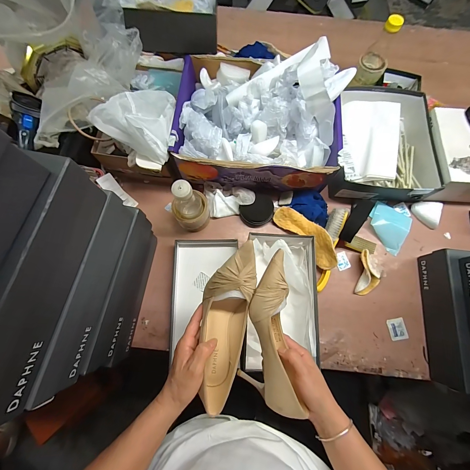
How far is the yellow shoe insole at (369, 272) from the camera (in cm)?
58.9
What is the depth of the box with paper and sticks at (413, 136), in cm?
66.5
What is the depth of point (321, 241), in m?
0.58
